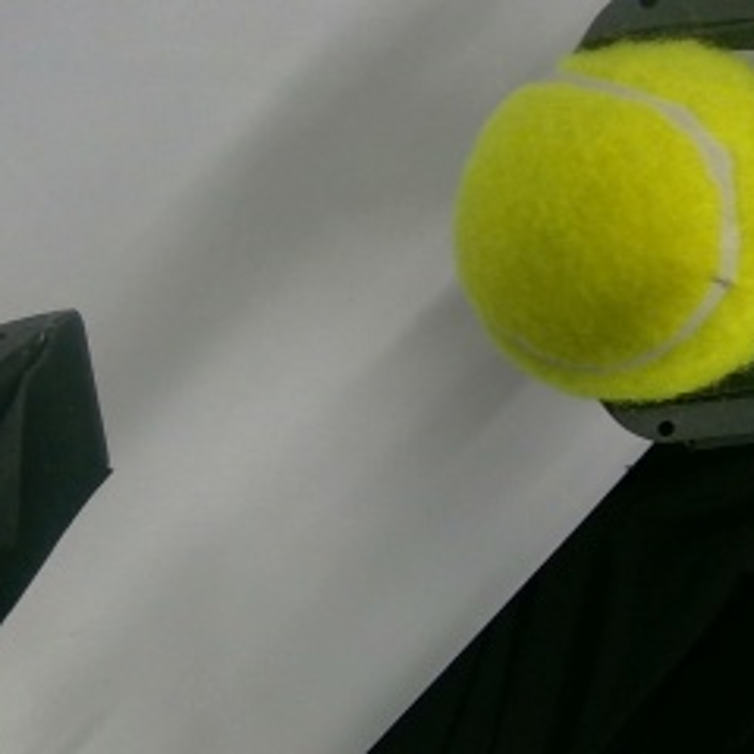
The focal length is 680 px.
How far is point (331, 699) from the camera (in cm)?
24.2
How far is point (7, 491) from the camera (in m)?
0.069
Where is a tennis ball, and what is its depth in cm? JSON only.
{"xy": [642, 205], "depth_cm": 10.2}
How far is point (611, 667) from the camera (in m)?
0.317
